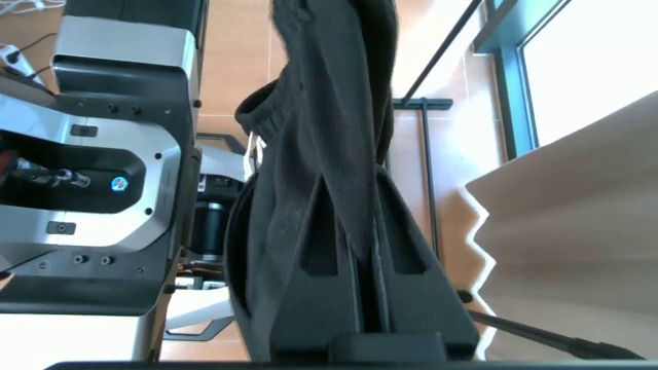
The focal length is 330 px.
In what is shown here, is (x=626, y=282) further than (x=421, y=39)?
No

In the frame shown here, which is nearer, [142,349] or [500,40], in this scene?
[142,349]

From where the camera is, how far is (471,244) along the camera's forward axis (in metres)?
1.22

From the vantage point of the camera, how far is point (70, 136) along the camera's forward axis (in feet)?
1.15

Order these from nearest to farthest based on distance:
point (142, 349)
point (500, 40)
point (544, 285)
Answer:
point (142, 349) < point (544, 285) < point (500, 40)

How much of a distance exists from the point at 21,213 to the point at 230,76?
110.5 cm

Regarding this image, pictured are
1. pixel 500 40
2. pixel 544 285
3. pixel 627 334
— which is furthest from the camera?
pixel 500 40

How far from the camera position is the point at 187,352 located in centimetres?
108.8

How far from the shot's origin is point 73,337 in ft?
1.00

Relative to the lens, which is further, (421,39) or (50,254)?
(421,39)

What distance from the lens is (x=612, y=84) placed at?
0.93 m

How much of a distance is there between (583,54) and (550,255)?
2.153ft

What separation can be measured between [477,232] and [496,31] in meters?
0.78

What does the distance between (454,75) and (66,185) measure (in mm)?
1385

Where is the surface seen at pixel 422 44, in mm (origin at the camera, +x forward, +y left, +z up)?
(1401, -427, 584)

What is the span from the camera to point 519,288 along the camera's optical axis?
3.155 ft

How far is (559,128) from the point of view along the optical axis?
1.13 m

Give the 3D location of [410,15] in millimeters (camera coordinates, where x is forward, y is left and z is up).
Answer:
(1430, -387, 722)

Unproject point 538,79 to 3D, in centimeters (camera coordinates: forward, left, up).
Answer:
(124.4, -82.5, 39.0)

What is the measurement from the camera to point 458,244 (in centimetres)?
122.1

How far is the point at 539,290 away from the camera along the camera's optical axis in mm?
876

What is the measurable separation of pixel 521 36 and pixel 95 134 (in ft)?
4.84

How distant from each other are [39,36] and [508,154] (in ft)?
6.22
